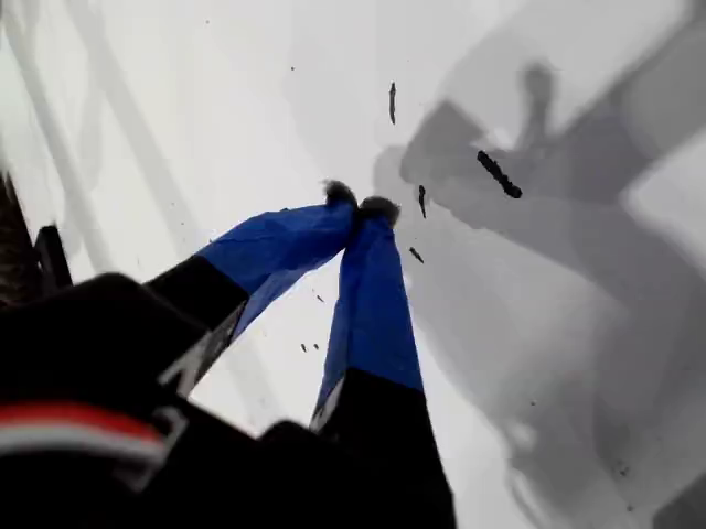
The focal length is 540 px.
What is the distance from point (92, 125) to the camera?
40.1 cm

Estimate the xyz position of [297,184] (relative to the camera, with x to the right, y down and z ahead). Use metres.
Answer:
(-0.023, -0.035, 0.234)

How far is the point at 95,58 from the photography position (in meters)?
0.36

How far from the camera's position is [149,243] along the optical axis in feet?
1.23

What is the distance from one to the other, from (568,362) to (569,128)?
67mm

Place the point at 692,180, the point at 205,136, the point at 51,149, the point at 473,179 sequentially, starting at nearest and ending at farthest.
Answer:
the point at 692,180
the point at 473,179
the point at 205,136
the point at 51,149

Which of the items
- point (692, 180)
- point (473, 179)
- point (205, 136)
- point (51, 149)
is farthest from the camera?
point (51, 149)

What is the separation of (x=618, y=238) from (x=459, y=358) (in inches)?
2.82

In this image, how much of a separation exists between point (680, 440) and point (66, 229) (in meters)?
0.53

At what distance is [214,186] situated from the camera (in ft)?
0.95

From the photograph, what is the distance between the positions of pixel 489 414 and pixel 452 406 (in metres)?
0.02

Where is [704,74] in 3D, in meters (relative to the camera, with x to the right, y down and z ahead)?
(0.075, -0.040, 0.116)

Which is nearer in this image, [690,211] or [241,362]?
[690,211]

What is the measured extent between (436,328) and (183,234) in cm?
19.5

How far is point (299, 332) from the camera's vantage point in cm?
26.3

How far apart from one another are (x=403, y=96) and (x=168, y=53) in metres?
0.17

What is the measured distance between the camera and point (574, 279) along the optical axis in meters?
0.15

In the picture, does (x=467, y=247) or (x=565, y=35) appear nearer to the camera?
(x=565, y=35)

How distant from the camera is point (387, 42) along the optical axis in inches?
6.96

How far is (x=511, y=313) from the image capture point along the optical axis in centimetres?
17.0

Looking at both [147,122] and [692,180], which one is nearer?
[692,180]

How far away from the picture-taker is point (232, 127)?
10.24 inches

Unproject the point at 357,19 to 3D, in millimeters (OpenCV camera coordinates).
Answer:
(3, -83, 183)
